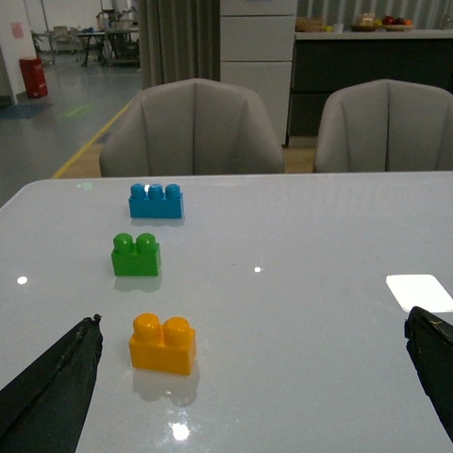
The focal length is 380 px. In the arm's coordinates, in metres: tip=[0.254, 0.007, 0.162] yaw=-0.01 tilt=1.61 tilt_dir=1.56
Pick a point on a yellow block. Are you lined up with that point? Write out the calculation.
Yellow block: pixel (163, 344)
Where the gripper would land if lowered vertically: below the picture
Gap right in the picture: about -0.048 m
Gap up in the picture: about 0.204 m
Picture right, in the arm's axes = (cos(yaw), sin(yaw)) = (cos(-0.01), sin(-0.01)) = (1.000, -0.010)
Picture up, in the arm's axes = (-sin(yaw), cos(yaw)) = (0.010, 1.000)
Move = gap right * picture right + gap up * picture up = -0.048 * (1.000, -0.010) + 0.204 * (0.010, 1.000) = (-0.046, 0.204) m
Target = tip + move = (0.254, 0.007) + (-0.046, 0.204) = (0.208, 0.211) m
Length of the move = sqrt((-0.046)^2 + 0.204^2) = 0.209 m
Lined up (within 0.02 m)? 0.209 >= 0.02, so no
